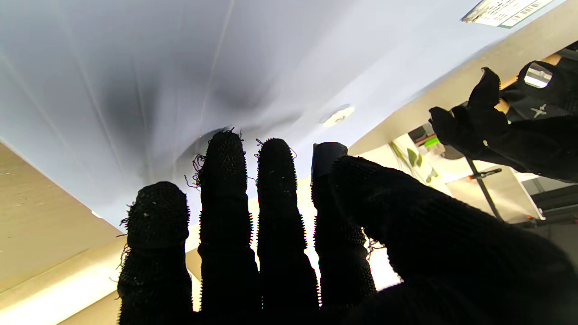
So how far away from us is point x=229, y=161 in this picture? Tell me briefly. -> Estimated at 4.0 inches.
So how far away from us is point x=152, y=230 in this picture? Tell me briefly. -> It's roughly 3.0 inches from the lens.
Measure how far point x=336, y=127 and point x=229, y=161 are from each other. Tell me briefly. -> Somewhere around 6.2 inches.
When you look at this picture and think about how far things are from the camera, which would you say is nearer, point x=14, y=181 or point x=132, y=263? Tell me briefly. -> Point x=132, y=263 sits closer.
